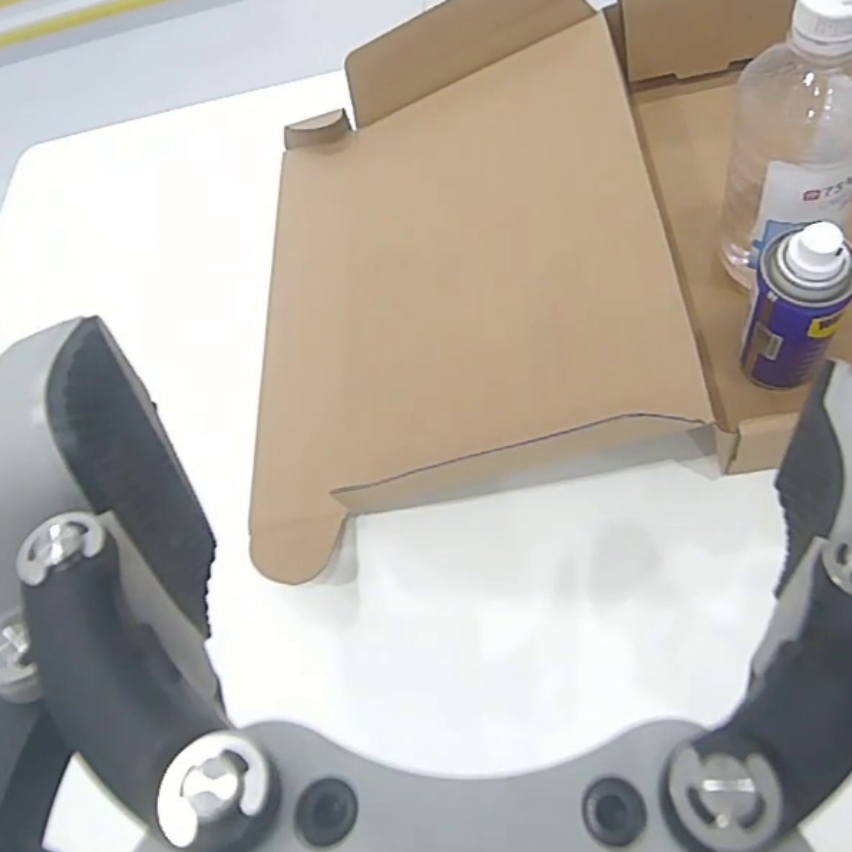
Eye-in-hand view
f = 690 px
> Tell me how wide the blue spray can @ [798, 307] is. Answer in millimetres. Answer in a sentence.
To grasp the blue spray can @ [798, 307], the gripper must open about 40 mm.
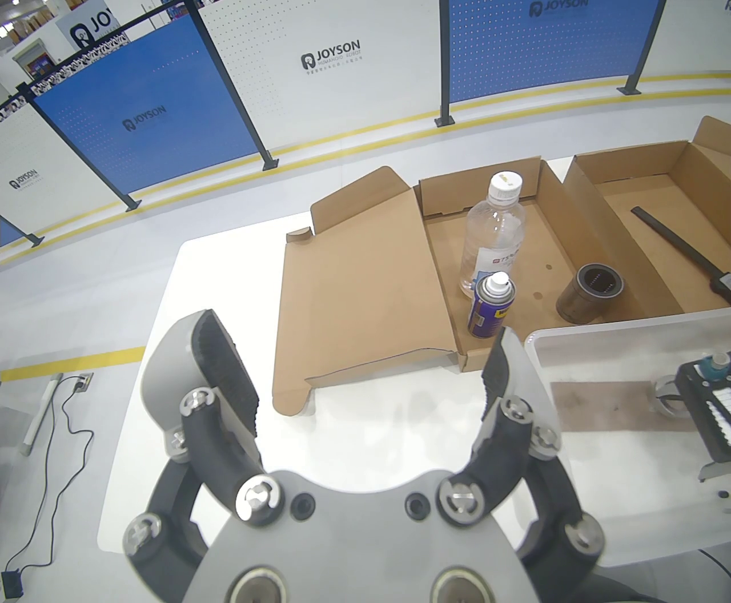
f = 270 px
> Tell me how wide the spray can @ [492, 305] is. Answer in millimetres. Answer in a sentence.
To grasp the spray can @ [492, 305], the gripper must open about 40 mm.
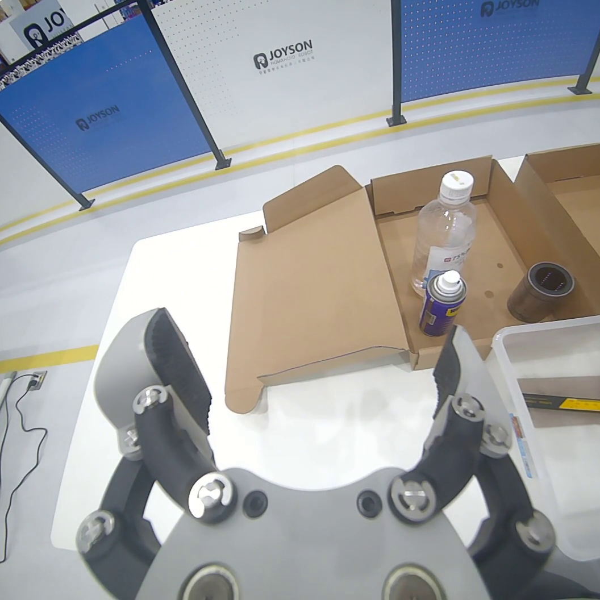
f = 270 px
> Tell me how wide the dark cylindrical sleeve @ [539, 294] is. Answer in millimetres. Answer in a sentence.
To grasp the dark cylindrical sleeve @ [539, 294], the gripper must open about 54 mm.
